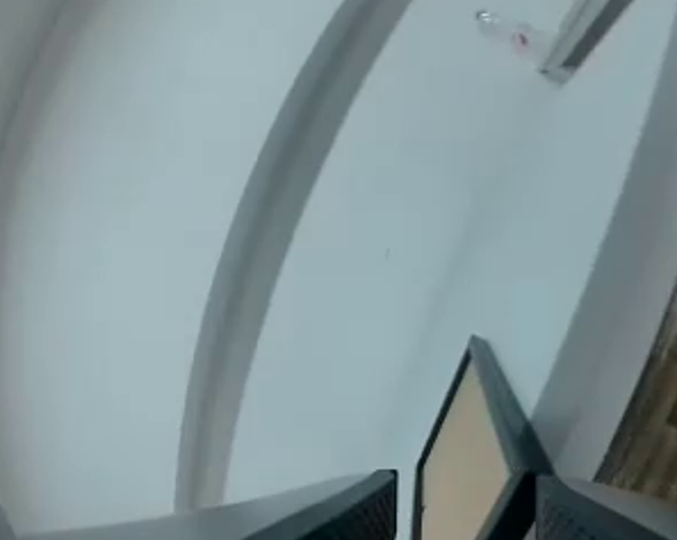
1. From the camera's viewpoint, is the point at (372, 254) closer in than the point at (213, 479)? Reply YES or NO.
YES
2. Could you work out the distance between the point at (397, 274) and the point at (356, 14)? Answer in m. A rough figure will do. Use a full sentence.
As the crow flies, the point at (397, 274) to the point at (356, 14) is 1.0m.
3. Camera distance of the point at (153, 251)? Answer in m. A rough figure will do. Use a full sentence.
From the lens, the point at (153, 251) is about 1.2m away.
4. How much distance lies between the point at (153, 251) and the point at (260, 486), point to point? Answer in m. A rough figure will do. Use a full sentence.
The segment joining the point at (153, 251) and the point at (260, 486) has a length of 1.0m.
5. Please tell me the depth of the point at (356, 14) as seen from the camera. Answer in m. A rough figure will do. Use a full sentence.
The depth of the point at (356, 14) is 1.2m.
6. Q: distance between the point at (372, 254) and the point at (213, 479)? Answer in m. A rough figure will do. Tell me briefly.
Straight-line distance, the point at (372, 254) to the point at (213, 479): 1.2m.
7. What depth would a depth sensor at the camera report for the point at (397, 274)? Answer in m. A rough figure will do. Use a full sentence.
The range from the camera to the point at (397, 274) is 1.2m.
